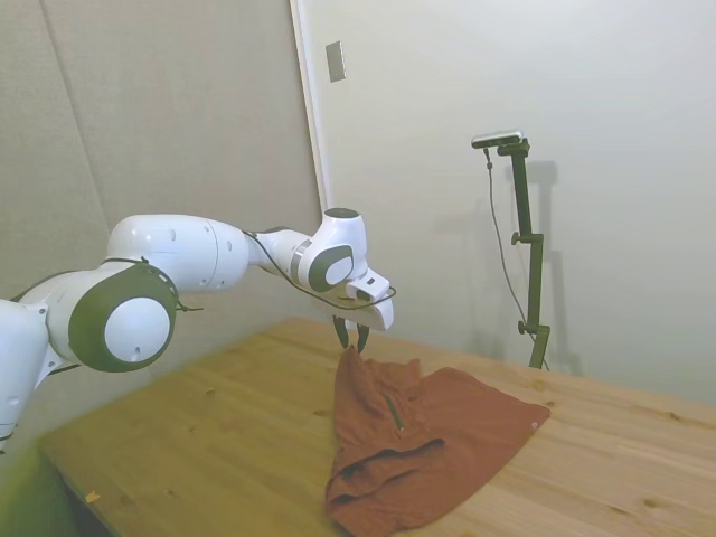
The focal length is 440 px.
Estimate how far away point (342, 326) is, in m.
1.002
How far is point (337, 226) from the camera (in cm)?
81.9
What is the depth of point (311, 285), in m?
0.796
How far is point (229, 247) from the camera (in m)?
0.606
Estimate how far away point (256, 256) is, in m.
0.811
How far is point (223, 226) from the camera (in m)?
0.617
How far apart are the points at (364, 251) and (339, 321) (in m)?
0.207
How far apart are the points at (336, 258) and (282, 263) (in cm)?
10.6
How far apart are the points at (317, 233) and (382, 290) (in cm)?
17.9
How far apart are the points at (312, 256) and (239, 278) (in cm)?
17.5
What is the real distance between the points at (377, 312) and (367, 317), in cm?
3.5
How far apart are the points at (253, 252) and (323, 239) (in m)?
0.129
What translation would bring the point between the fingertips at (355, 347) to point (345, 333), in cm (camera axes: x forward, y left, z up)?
-2.0, 2.3, 3.4
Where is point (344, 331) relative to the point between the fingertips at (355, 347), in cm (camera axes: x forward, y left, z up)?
-2.2, 2.5, 4.0
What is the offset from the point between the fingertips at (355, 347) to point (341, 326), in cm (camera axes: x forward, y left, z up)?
-2.7, 3.0, 5.3
